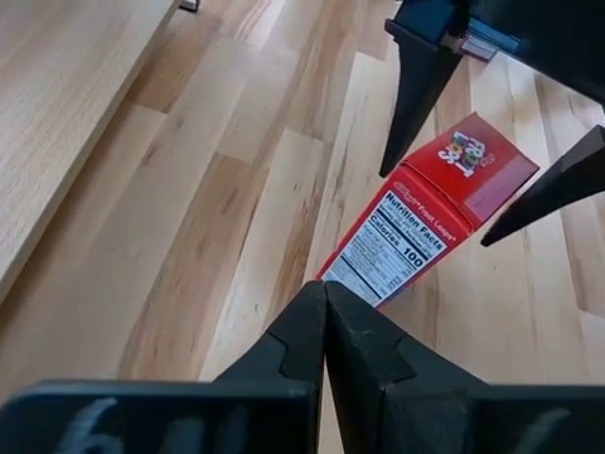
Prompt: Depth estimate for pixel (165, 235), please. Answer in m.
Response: 0.260 m.

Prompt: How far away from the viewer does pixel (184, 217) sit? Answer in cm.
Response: 27.0 cm.

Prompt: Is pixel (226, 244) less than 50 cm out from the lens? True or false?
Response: True.

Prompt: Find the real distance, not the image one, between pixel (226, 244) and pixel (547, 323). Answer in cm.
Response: 24.7 cm.

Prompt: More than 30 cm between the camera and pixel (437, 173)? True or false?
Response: False.

